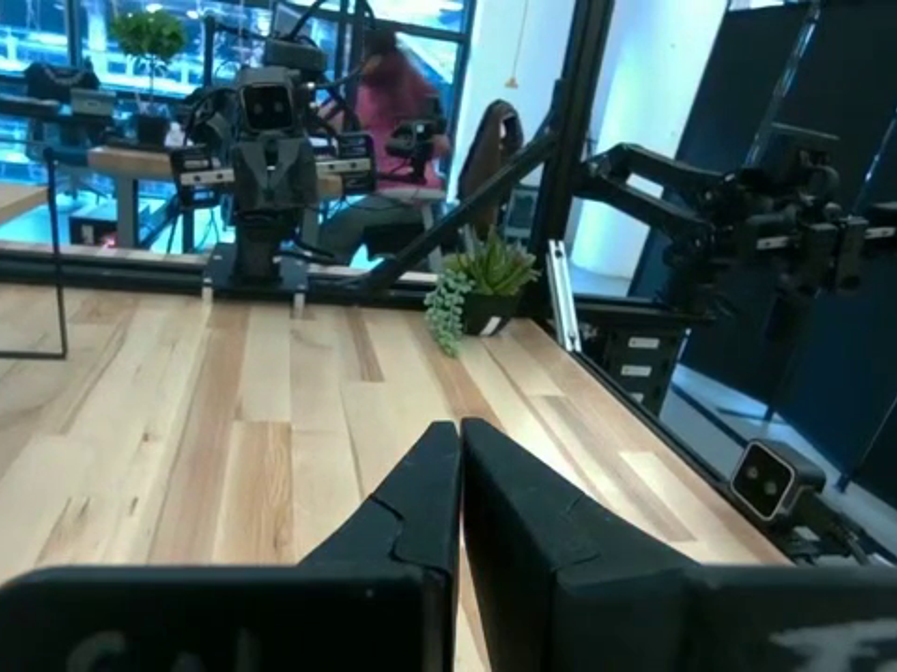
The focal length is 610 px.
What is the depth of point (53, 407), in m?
0.45
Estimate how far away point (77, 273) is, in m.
0.70
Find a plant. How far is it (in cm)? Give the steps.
Position in the image: (146, 30)
Edges: (135, 59), (184, 32)
Size in the image = √((184 - 135)² + (59 - 32)²) = 56 px
Actual size ≈ 19.0 cm
Depth = focal length × actual size / size in the image = 610 × 19.0 / 56 = 207.0 cm
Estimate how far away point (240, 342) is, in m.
0.61
